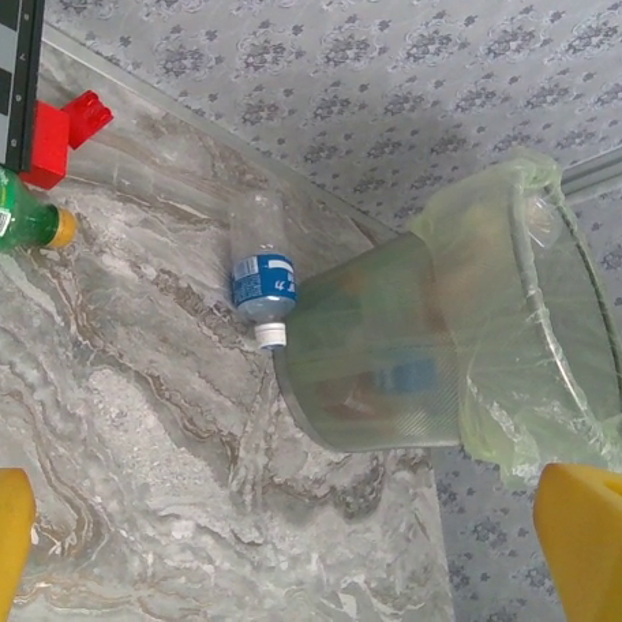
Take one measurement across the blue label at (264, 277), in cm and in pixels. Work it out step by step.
Physical size ≈ 6.4 cm
Opposite edges: (231, 282), (294, 274)
Size in the image = √((294 − 231)² + (282 − 274)²) = 64 px
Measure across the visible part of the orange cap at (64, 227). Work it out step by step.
Physical size ≈ 2.8 cm
Opposite edges: (58, 247), (70, 212)
Size in the image = √((70 − 58)² + (247 − 212)²) = 37 px
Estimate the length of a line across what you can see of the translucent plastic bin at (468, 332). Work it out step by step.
Physical size ≈ 35.8 cm
Opposite edges: (295, 417), (604, 300)
Size in the image = √((604 − 295)² + (417 − 300)²) = 330 px
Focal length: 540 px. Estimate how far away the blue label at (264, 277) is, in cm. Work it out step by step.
Distance from the camera = focal length × physical size / size in the image = 540 × 6.4 / 64 = 54.0 cm
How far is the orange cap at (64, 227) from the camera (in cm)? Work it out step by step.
Distance from the camera = focal length × physical size / size in the image = 540 × 2.8 / 37 = 40.9 cm
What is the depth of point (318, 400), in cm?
55.2
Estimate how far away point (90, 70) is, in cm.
51.3
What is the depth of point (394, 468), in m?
0.696
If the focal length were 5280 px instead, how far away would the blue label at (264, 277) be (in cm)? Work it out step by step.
Distance from the camera = focal length × physical size / size in the image = 5280 × 6.4 / 64 = 528.0 cm
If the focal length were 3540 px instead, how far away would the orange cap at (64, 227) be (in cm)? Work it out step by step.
Distance from the camera = focal length × physical size / size in the image = 3540 × 2.8 / 37 = 267.9 cm
